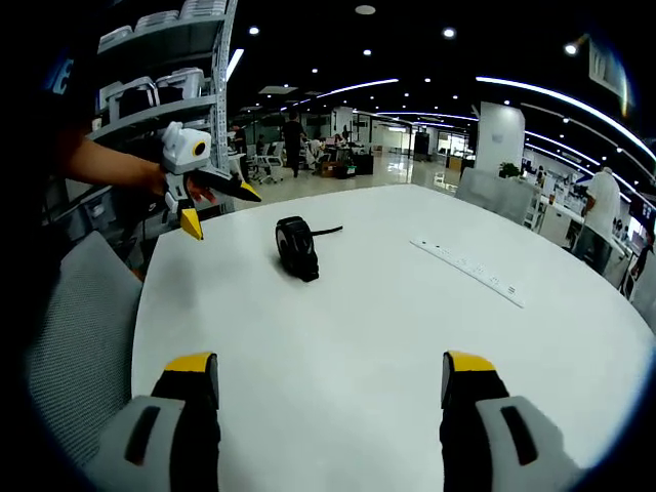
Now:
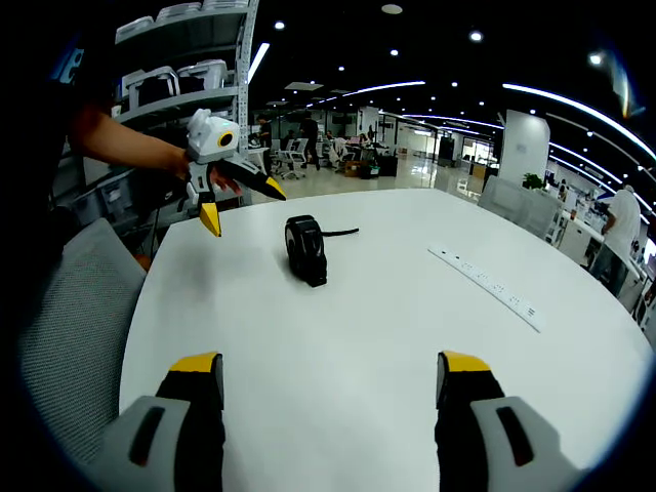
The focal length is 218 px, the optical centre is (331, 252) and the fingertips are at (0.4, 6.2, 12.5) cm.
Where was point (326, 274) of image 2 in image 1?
[318, 270]
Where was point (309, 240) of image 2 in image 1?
[300, 239]
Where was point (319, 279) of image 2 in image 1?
[312, 274]
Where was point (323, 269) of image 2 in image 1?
[315, 265]
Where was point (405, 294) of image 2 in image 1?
[392, 284]
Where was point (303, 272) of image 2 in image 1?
[296, 269]
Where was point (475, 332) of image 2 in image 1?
[460, 313]
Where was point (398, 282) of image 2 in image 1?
[385, 273]
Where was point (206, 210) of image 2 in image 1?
[187, 216]
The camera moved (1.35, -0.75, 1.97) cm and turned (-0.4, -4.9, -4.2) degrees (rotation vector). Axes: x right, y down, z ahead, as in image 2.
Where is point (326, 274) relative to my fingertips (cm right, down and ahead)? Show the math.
Same point in image 1: (318, 270)
Lens distortion: small
With the camera's turn undone = (318, 270) rotated by (0.4, 4.9, 4.2) degrees = (335, 268)
Disparity in x = 335 − 326 = 9 px, too small to triangulate
Depth ≈ 33.1 cm
Right of the camera = (x − centre x) × depth / focal length = (326 − 331) × 33.1 / 218 = -0.8 cm
Down from the camera = (y − centre y) × depth / focal length = (274 − 252) × 33.1 / 218 = 3.3 cm
From the fingertips = (right, down, depth) − fingertips = (-0.8, 3.3, 33.1) − (0.4, 6.2, 12.5) = (-1.2, -2.9, 20.6) cm
Between the fingers? no
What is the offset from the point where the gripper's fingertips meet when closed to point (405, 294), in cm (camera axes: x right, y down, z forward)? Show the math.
Same point in image 1: (392, 284)
Lens distortion: small
With the camera's turn undone = (392, 284) rotated by (0.4, 4.9, 4.2) degrees = (410, 289)
Disparity in x = 410 − 405 = 5 px, too small to triangulate
Depth ≈ 30.9 cm
Right of the camera ≈ 11.0 cm
Down from the camera ≈ 6.3 cm
From the fingertips = (right, down, depth) − fingertips = (11.0, 6.3, 30.9) − (0.4, 6.2, 12.5) = (10.6, 0.1, 18.4) cm
Between the fingers? no
